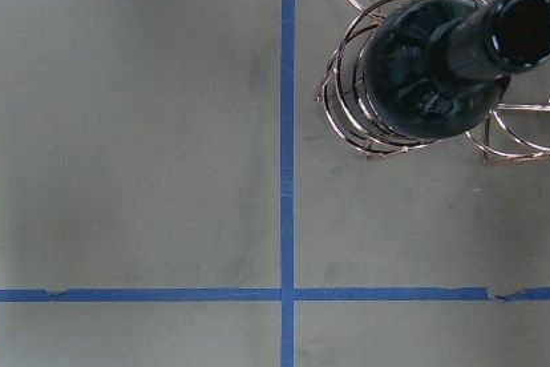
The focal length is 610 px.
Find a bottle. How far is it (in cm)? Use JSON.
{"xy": [444, 56], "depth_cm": 26.3}
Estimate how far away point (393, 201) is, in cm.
46.7
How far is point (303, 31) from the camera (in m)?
0.459
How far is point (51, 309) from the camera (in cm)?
48.6
